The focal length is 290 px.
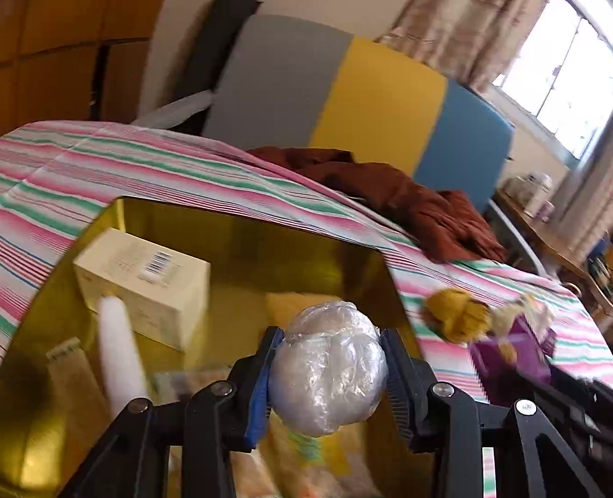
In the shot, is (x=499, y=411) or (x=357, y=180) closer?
(x=499, y=411)

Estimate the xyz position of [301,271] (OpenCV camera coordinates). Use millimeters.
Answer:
(-5, 23, 294)

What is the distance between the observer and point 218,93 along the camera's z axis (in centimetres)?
85.2

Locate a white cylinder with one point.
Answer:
(118, 352)

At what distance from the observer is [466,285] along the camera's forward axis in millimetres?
402

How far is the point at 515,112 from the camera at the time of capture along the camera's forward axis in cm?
106.6

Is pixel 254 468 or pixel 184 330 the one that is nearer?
pixel 254 468

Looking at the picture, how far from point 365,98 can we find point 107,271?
922 mm

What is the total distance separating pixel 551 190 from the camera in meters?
1.252

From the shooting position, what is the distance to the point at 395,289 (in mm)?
241

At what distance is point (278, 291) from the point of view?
0.885 ft

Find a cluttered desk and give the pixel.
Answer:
[561,252]

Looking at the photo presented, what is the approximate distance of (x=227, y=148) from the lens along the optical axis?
0.464 m

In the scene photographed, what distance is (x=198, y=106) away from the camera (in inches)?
30.69

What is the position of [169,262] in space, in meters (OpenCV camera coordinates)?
(-0.099, 0.009, 0.189)

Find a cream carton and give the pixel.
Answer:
[146,283]

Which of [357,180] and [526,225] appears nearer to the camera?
[357,180]

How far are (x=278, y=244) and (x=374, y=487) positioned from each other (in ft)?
0.728

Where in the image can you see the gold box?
[30, 399]

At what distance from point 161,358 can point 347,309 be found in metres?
0.153

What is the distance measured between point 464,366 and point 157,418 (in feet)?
0.989
